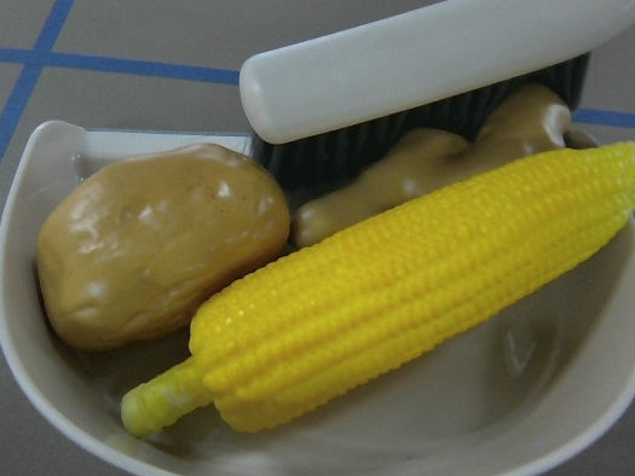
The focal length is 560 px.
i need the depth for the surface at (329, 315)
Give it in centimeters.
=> 16.8 cm
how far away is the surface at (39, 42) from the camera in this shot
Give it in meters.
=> 0.300 m
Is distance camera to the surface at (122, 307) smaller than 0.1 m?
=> no
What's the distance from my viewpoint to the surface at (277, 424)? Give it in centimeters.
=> 17.5 cm
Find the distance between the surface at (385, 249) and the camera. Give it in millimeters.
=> 176 mm
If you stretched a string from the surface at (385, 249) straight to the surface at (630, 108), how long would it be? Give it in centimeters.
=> 19.9 cm
